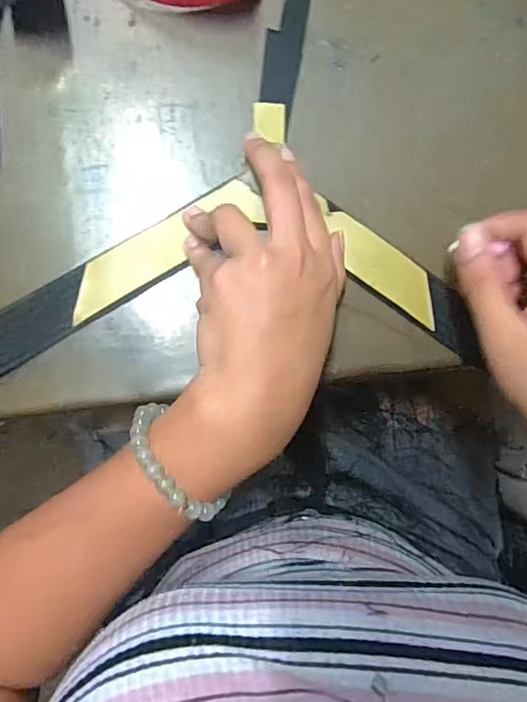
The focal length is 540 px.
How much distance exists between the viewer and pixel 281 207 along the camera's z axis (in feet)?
0.848

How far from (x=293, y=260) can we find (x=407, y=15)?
0.189 m

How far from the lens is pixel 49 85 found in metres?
0.300

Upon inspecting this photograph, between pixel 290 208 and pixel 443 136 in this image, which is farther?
pixel 443 136

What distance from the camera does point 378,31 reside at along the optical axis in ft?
1.033

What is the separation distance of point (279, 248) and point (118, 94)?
145 millimetres

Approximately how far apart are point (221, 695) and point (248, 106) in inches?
11.23

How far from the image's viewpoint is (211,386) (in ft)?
0.786

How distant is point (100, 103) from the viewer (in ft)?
0.991

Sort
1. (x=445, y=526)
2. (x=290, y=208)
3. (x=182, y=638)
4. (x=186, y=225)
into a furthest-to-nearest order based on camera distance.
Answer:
(x=445, y=526) > (x=186, y=225) > (x=290, y=208) > (x=182, y=638)

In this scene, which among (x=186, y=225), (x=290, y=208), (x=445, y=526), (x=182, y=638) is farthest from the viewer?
(x=445, y=526)

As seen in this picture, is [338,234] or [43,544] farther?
[338,234]

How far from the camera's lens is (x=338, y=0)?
0.312 meters

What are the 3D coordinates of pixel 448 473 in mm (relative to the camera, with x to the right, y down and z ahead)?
(155, 101, 463)

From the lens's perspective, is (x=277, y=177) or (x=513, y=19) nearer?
(x=277, y=177)

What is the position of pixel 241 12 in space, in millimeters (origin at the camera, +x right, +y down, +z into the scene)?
(-13, -199, 309)

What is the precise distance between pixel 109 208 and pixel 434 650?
0.880 feet

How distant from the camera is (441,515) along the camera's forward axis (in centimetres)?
45.5

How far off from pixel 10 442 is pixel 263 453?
0.747ft

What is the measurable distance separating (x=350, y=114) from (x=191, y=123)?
9.4 centimetres

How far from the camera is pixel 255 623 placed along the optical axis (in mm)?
231

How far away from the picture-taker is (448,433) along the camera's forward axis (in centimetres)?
46.8

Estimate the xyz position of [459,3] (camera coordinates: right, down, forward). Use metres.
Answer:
(0.118, -0.211, 0.319)
